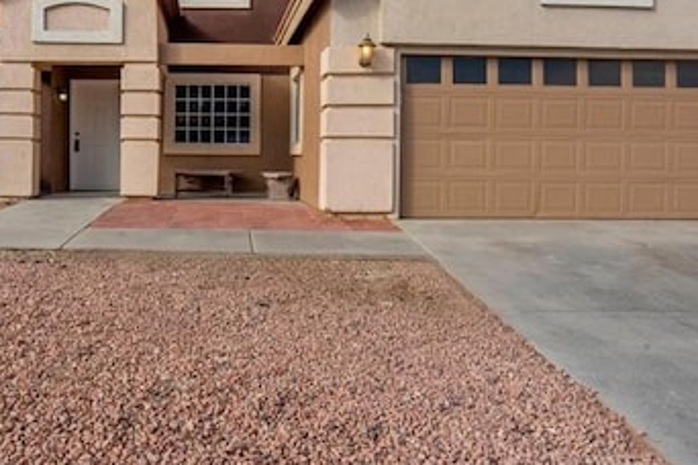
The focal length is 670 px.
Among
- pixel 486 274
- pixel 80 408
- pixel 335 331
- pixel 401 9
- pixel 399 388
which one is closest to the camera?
pixel 80 408

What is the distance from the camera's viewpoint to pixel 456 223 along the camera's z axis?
998 centimetres

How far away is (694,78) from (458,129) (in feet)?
12.2

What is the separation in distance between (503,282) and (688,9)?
6.50 meters

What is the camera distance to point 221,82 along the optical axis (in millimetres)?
13872

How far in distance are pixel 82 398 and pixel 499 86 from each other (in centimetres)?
830

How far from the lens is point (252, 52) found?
11.9 m

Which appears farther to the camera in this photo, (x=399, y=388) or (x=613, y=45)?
(x=613, y=45)

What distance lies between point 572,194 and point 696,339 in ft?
18.4

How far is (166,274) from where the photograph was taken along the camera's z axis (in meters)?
6.23

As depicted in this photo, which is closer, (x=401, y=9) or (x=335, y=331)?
(x=335, y=331)

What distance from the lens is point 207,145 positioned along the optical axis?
1390 centimetres

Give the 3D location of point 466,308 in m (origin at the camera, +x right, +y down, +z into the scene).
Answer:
(0.91, 0.60, 5.75)

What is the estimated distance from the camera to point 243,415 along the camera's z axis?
344 centimetres

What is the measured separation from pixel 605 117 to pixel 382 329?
7.03 m

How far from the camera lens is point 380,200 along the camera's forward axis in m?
10.1

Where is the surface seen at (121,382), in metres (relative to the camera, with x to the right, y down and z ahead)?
(-1.27, 0.83, 3.68)

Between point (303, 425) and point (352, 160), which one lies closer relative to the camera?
point (303, 425)

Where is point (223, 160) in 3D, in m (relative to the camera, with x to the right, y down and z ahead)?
(-2.69, -1.54, 13.99)

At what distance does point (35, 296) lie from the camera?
5147 millimetres

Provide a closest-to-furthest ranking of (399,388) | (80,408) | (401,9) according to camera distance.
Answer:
(80,408) → (399,388) → (401,9)

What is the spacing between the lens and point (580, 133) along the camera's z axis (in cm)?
1055

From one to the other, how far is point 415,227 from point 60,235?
469 centimetres
